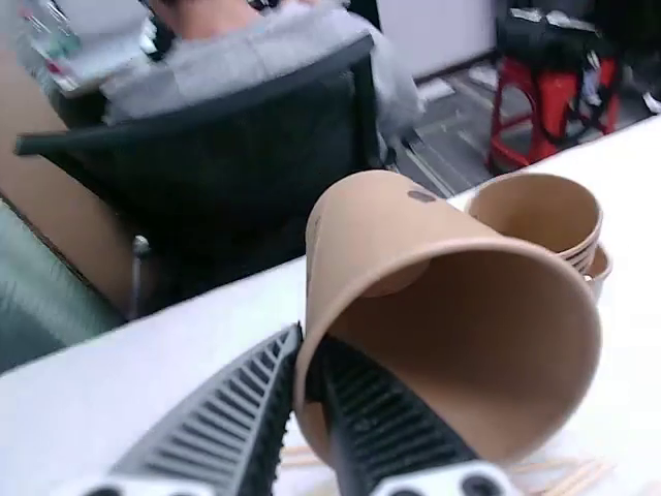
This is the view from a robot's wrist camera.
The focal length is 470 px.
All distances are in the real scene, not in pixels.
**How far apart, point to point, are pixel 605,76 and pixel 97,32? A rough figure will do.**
~171 cm

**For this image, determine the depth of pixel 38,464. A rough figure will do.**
~45 cm

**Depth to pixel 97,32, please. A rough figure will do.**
~167 cm

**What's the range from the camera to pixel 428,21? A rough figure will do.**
~214 cm

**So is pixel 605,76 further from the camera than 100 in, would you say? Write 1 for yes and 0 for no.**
0

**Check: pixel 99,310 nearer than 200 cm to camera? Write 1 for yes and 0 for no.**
1

